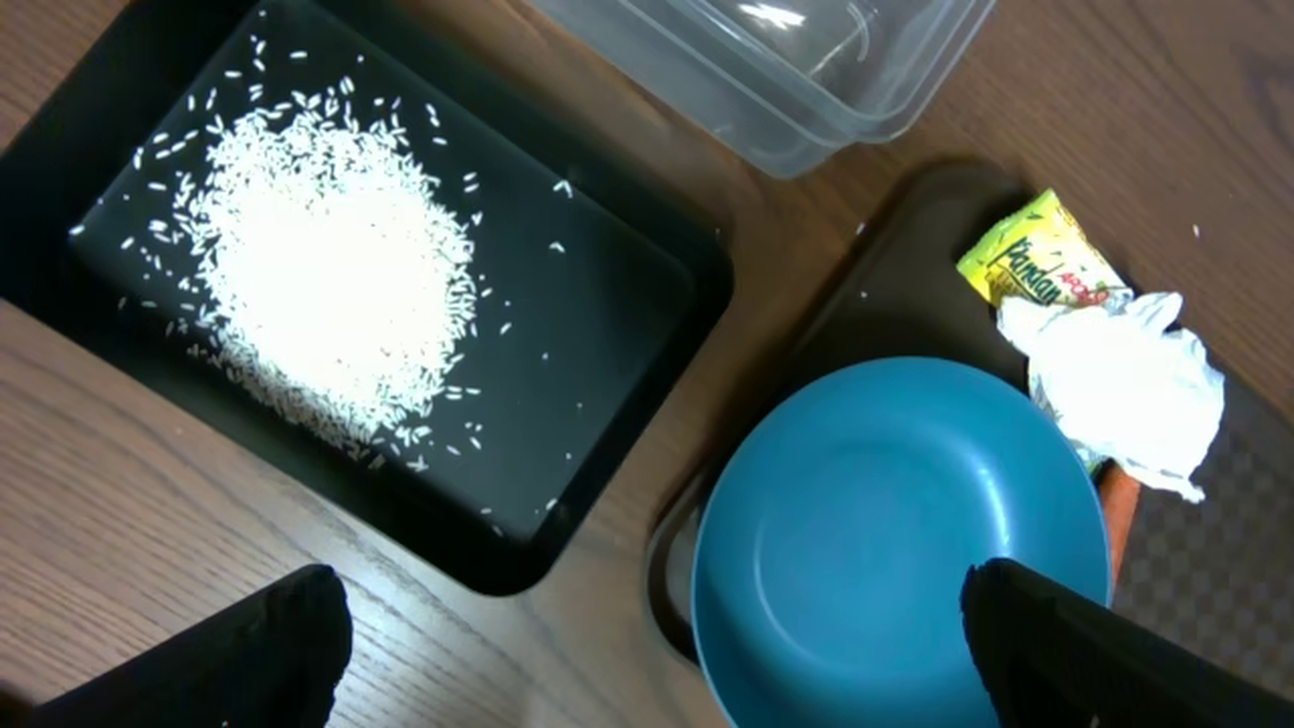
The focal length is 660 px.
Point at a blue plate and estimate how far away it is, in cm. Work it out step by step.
Location: (904, 476)
Opposite edges: (700, 542), (1106, 542)
Apparent span = 1106 - 700 = 406 px
Real span: about 19.2 cm
Depth = focal length * real span / apparent span = 660 * 19.2 / 406 = 31.2 cm
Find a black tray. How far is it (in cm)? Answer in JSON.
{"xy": [609, 306], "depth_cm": 32.5}
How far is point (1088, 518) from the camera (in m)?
0.310
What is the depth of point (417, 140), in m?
0.313
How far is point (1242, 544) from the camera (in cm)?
37.2
